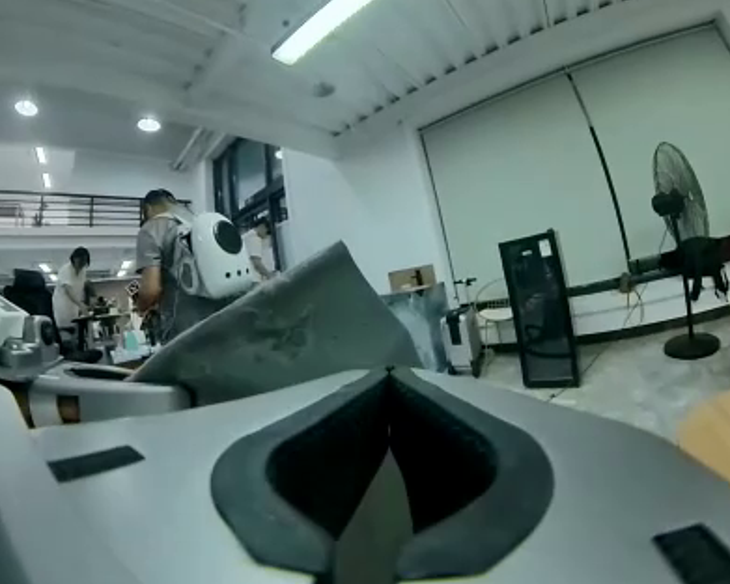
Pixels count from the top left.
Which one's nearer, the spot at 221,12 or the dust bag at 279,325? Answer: the dust bag at 279,325
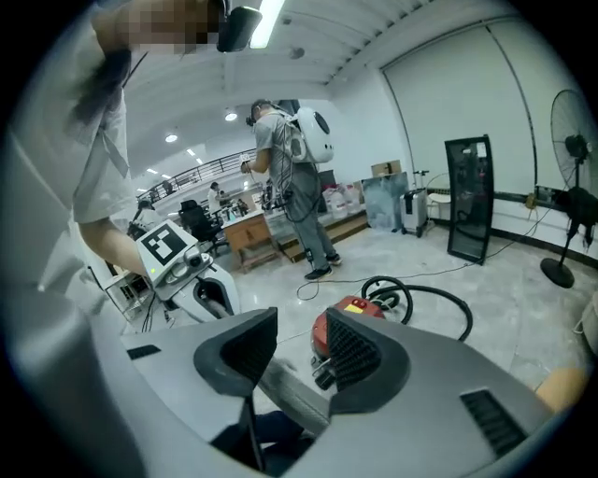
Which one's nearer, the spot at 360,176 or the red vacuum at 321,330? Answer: the red vacuum at 321,330
